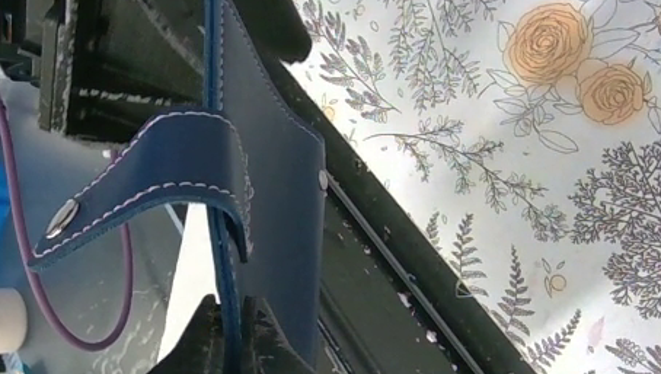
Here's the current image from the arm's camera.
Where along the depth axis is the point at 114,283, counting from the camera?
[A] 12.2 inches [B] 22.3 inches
[B] 22.3 inches

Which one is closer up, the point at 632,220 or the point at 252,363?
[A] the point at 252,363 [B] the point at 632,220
[A] the point at 252,363

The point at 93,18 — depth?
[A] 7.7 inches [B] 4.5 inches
[A] 7.7 inches

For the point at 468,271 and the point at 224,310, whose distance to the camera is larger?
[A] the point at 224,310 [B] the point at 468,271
[B] the point at 468,271

